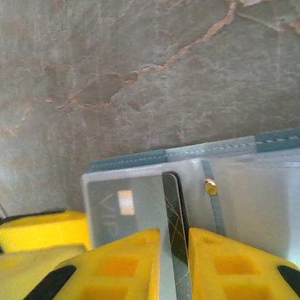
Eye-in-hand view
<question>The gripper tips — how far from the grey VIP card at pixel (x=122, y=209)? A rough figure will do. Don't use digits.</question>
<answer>three centimetres</answer>
